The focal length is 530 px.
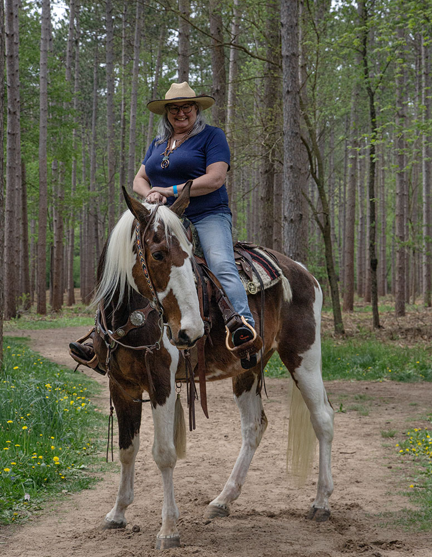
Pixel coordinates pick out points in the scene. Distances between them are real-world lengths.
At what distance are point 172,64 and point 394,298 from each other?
63.0 ft

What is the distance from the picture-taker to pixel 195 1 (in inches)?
441

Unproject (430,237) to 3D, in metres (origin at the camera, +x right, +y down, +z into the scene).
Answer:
(5.17, -1.00, 12.84)

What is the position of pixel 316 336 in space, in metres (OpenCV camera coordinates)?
(0.87, 0.50, 4.61)

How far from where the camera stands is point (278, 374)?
10477 millimetres

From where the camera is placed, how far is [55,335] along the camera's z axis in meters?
14.8

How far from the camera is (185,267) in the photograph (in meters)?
3.18

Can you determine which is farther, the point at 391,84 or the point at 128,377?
the point at 391,84

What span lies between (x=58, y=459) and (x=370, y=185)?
443 inches

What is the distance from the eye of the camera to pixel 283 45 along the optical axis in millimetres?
9383

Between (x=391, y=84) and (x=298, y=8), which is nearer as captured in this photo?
(x=298, y=8)

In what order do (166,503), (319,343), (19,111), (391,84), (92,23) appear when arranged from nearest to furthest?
(166,503), (319,343), (391,84), (19,111), (92,23)

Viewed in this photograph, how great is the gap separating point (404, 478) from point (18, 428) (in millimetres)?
3718

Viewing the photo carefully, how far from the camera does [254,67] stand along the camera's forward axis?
16.7 metres

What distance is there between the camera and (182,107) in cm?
399

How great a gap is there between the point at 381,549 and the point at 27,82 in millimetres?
20635

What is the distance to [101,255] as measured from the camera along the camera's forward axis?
370cm

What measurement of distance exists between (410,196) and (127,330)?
2612 cm

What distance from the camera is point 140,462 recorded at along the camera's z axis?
557 cm

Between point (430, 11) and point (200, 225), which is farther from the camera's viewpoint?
point (430, 11)

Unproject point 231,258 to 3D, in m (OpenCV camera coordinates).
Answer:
(0.12, -0.15, 3.93)

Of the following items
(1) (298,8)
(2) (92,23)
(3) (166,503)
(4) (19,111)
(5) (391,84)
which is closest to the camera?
(3) (166,503)

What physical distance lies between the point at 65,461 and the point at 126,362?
2.07 meters
